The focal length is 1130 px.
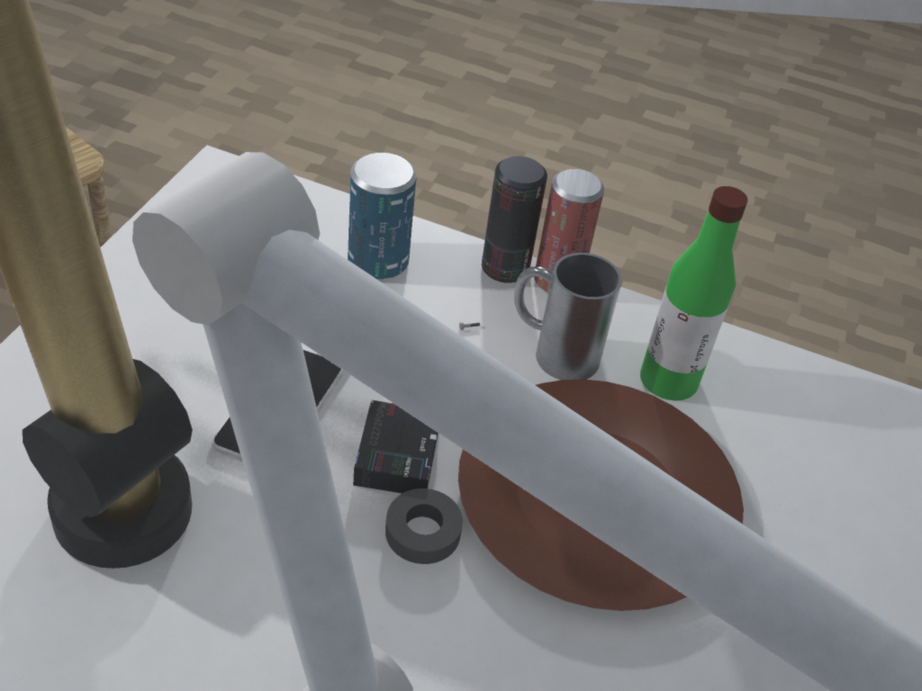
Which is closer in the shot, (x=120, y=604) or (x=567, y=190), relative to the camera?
(x=120, y=604)

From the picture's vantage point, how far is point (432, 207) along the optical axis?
273.1cm

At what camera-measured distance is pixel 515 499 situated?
3.303ft

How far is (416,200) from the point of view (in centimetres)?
274.5

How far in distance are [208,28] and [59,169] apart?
2640 mm

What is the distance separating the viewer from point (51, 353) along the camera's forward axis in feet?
2.60

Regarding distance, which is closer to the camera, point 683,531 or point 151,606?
point 683,531

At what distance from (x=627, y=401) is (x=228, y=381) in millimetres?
647

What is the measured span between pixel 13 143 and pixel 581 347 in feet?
1.87

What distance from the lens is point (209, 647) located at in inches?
34.77

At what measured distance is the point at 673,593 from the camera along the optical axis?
0.94 m

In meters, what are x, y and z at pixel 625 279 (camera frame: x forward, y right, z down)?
(2.615, 0.380, -0.153)

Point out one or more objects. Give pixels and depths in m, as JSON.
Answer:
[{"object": "box", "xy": [394, 450], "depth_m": 1.006}]

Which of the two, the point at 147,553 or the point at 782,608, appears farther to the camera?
the point at 147,553

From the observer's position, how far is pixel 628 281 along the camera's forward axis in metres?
2.61

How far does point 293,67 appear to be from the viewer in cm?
310.2

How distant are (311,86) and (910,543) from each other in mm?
2345

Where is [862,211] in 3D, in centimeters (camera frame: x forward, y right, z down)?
(289.0, 102.4, -34.1)
